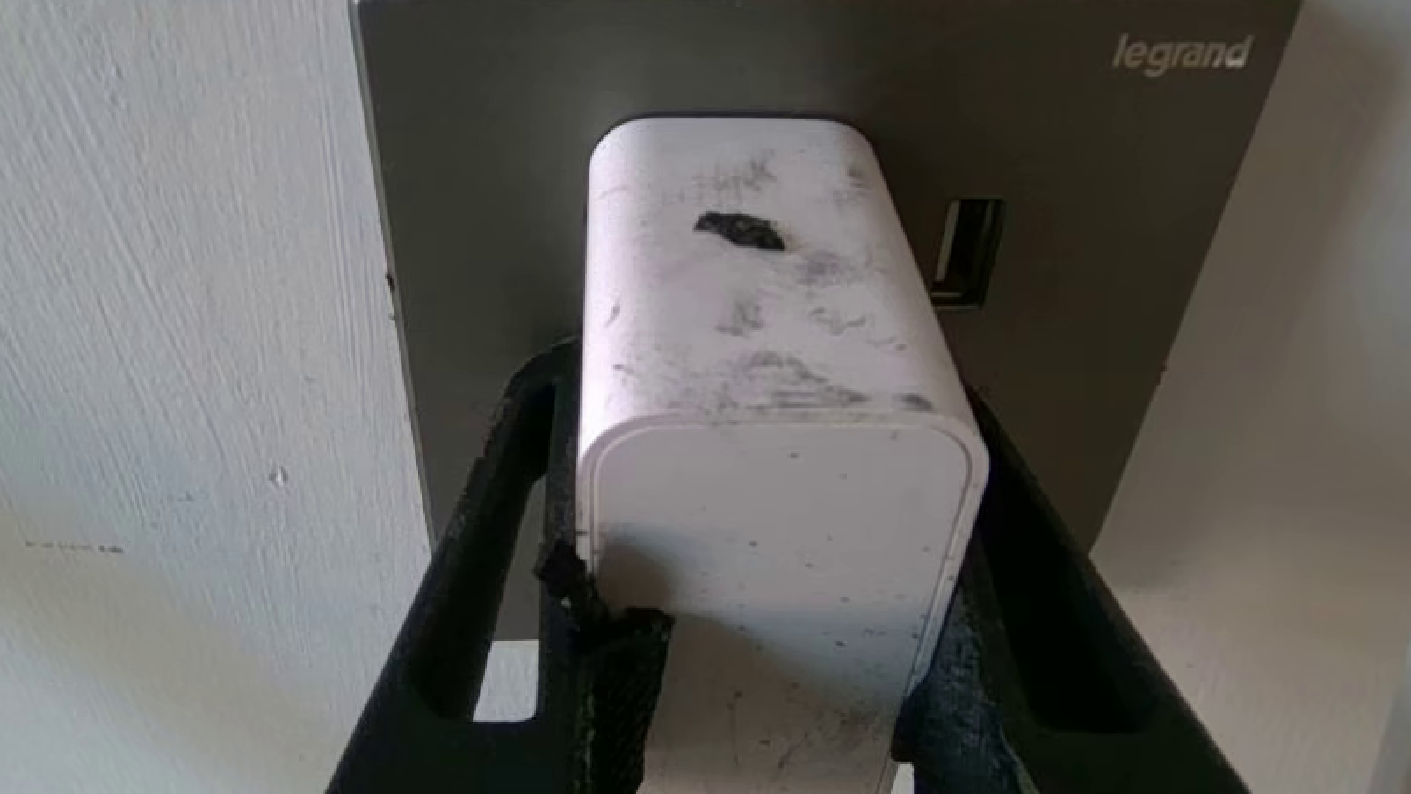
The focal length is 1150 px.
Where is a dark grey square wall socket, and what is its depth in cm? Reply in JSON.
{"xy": [1046, 86], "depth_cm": 11.1}
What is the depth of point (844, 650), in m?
0.10
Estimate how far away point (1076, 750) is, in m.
0.07
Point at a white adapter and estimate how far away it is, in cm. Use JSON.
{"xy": [781, 473], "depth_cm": 8.7}
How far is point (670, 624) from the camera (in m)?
0.10
